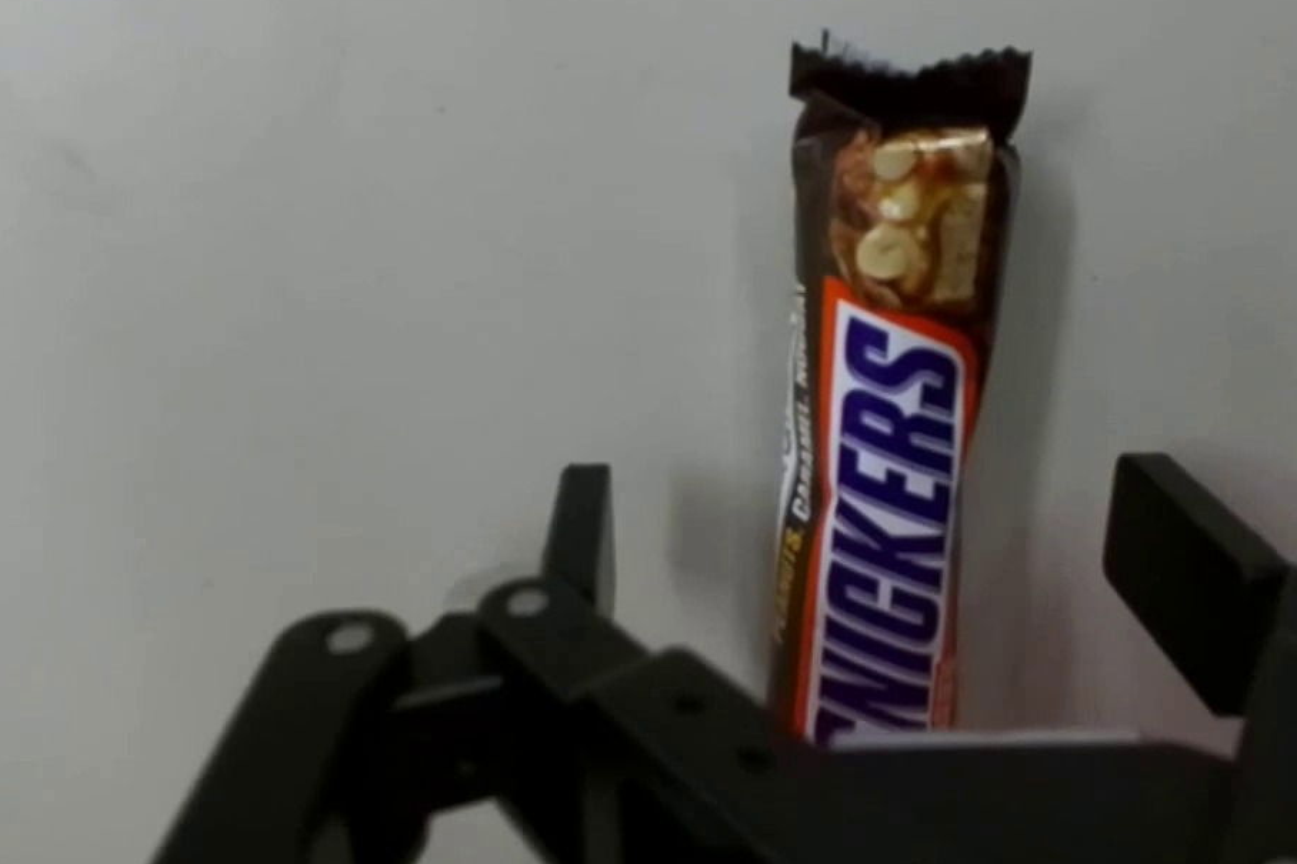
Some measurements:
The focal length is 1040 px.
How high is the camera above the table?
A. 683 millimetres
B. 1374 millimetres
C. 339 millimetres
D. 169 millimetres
D
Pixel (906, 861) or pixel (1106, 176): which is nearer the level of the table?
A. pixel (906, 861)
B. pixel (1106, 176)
B
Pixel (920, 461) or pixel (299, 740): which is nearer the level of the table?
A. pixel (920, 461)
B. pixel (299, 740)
A
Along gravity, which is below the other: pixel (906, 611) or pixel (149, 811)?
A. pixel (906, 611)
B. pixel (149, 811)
B
